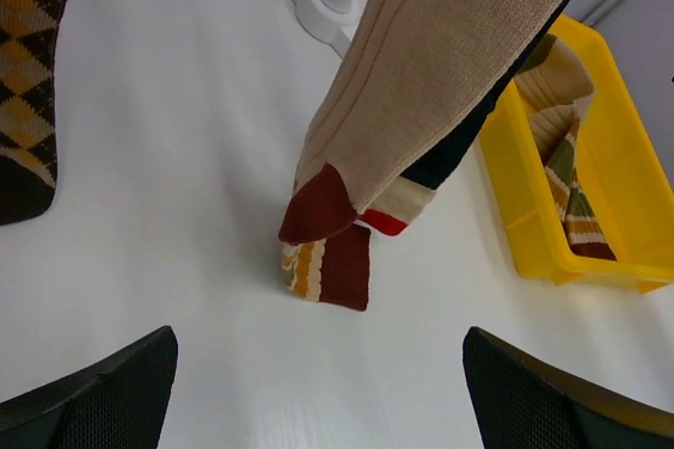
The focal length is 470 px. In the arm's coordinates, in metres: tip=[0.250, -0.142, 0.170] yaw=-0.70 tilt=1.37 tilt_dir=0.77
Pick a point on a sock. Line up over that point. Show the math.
Sock: at (0, 36)
Going straight down, the gripper lands at: (205, 425)
Error right in the image ≈ -0.141 m
Error up in the image ≈ 0.172 m
Image right, in the arm's axes = (cos(yaw), sin(yaw)) = (cos(-0.70), sin(-0.70)) = (0.765, -0.644)
Image up, in the arm's axes = (-sin(yaw), cos(yaw)) = (0.644, 0.765)
Move = error right × image right + error up × image up = -0.141 × (0.765, -0.644) + 0.172 × (0.644, 0.765) = (0.003, 0.222) m
Goal = tip + move = (0.250, -0.142) + (0.003, 0.222) = (0.253, 0.080) m
Distance to move = √(0.003² + 0.222²) = 0.222 m
Lined up before moving (within 0.02 m)? 0.222 ≥ 0.02, so no
